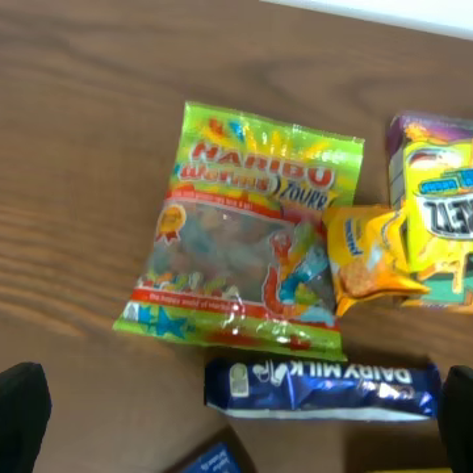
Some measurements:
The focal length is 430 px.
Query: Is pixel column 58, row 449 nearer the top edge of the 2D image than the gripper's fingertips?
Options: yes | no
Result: no
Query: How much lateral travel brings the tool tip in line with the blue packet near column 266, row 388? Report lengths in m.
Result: right by 0.015 meters
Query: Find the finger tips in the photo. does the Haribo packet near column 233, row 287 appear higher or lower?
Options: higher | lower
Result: higher
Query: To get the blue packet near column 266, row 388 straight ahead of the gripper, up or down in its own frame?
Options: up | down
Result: down
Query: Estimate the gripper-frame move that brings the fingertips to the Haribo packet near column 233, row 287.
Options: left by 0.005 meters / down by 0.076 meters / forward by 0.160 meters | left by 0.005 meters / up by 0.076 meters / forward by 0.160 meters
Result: left by 0.005 meters / down by 0.076 meters / forward by 0.160 meters
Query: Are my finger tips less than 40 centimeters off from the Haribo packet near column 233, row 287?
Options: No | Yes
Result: Yes
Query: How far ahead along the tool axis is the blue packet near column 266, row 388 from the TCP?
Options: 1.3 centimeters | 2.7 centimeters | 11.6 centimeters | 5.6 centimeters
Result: 11.6 centimeters
